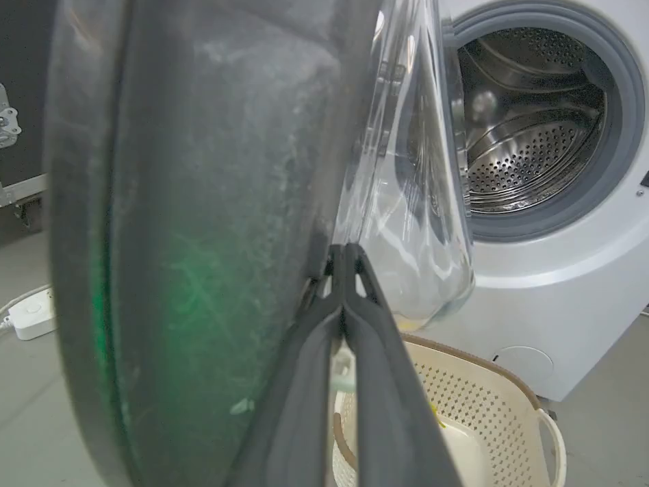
Between point <3, 415> and point <567, 101>, the one lying at greater depth is point <3, 415>.
Looking through the camera, point <54, 393> is about 57.2 cm away.
Measured from the camera, the closer of point <25, 142> and point <638, 133> is point <638, 133>.
Along the camera's viewing axis, point <493, 329> is 58.9 cm out.
Along the camera's viewing axis, point <553, 33> is 39.7 cm out.
Point <25, 142> and point <3, 415> sit about 56.0 cm from each other.
The direct distance between point <493, 329> and point <553, 33> works out to 47.3 cm.
